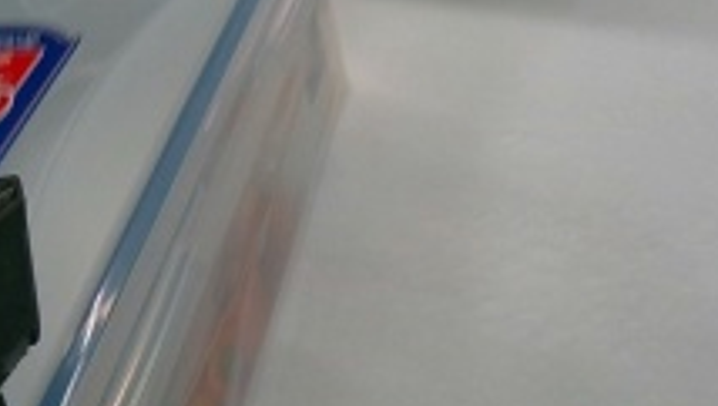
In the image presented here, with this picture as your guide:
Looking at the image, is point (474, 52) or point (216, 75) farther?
point (474, 52)

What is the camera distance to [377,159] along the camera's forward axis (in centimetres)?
21.2

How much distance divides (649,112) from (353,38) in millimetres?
99

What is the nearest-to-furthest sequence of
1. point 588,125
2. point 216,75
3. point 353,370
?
point 216,75
point 353,370
point 588,125

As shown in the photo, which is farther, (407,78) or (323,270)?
(407,78)

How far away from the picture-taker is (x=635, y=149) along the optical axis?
0.196 metres

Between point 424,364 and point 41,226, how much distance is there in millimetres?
89

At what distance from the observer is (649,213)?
0.600 feet

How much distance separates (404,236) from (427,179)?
0.020 m

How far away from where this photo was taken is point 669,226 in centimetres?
18.0

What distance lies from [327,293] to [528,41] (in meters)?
0.107

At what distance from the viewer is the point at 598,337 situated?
0.543 ft

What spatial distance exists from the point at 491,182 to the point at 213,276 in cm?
9.1

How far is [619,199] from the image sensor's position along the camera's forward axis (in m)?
0.187

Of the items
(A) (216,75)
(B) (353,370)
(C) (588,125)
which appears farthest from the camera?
(C) (588,125)

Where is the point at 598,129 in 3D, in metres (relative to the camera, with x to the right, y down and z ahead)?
(0.066, -0.021, 0.203)

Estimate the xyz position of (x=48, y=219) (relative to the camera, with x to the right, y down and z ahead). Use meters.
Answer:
(-0.053, 0.003, 0.123)

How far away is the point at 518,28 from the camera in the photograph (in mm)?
236

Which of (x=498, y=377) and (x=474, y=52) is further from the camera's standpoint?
(x=474, y=52)

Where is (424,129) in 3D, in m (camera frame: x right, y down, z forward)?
(0.019, -0.022, 0.215)

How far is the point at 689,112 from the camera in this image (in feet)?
0.659

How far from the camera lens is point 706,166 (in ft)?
0.619

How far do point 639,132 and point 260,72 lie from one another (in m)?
0.108
